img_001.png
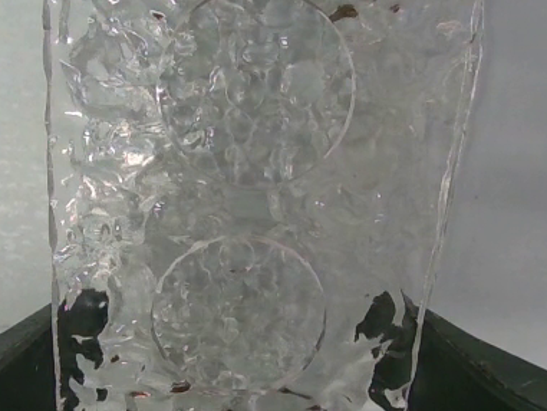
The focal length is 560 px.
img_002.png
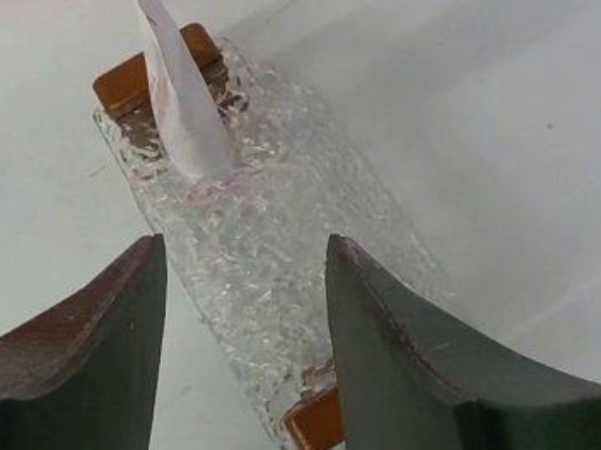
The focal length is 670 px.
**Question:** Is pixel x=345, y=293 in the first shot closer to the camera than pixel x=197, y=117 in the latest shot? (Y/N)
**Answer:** Y

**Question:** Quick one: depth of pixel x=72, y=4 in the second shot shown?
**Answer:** About 40.0 cm

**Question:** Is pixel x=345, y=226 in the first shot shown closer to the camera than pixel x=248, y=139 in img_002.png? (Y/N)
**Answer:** Y

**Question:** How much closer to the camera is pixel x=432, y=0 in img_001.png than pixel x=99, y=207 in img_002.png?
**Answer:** 26.5 cm

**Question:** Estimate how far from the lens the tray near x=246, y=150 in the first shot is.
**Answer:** About 10.6 cm

